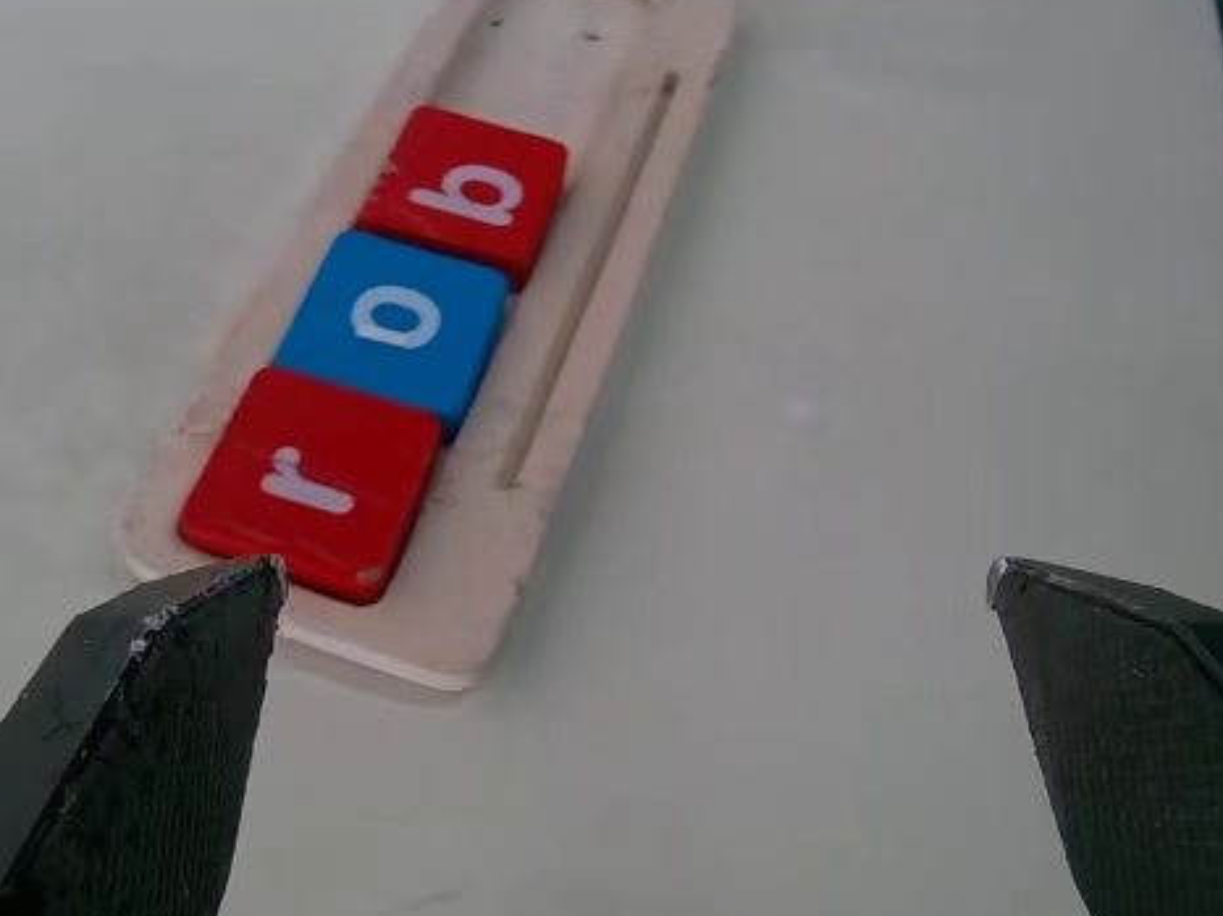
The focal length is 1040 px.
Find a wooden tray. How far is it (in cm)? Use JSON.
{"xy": [578, 51], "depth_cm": 21.8}
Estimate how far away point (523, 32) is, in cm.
21.9
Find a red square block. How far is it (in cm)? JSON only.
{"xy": [468, 190], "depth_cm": 18.7}
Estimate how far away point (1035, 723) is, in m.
0.095
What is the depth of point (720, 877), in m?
0.143
